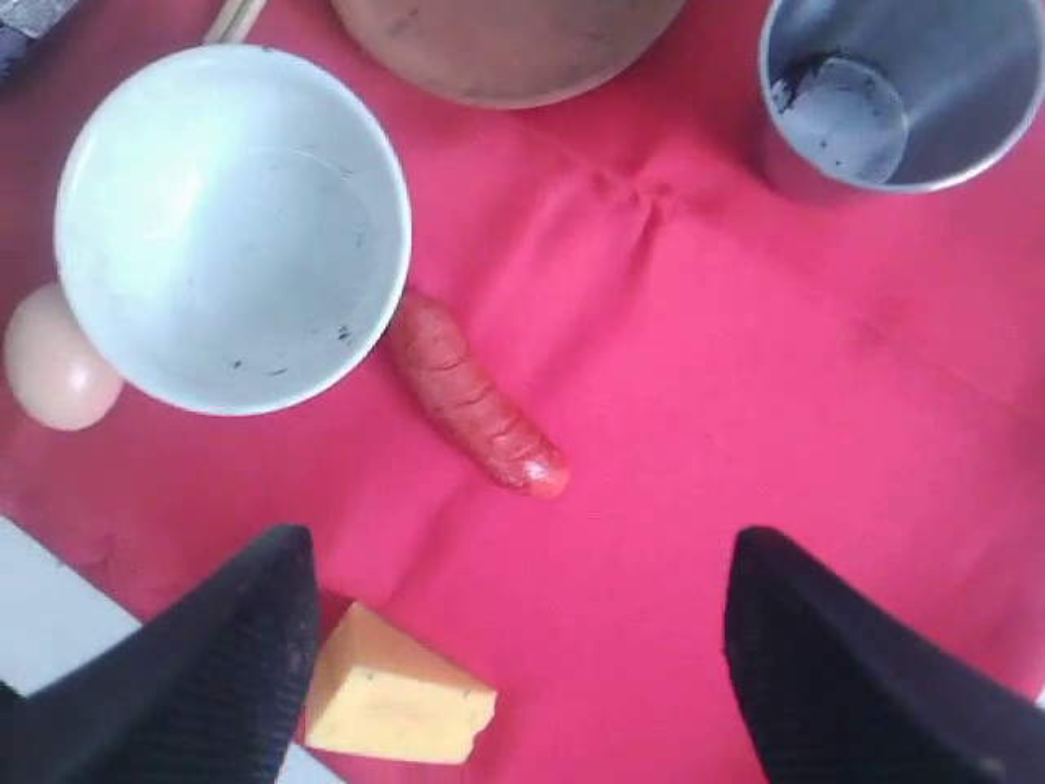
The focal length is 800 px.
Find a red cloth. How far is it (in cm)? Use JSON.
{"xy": [738, 355], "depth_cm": 30.7}
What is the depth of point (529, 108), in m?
0.315
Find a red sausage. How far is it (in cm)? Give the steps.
Pixel: (436, 366)
Edges: (440, 427), (493, 384)
Size in the image = √((493 − 440)² + (427 − 384)²) = 68 px
Real size ≈ 2.6 cm
Depth = focal length × real size ÷ size in the image = 800 × 2.6 ÷ 68 = 30.6 cm
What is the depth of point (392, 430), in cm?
32.5
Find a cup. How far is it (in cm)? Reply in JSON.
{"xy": [234, 213], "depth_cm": 32.5}
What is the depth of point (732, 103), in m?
0.306
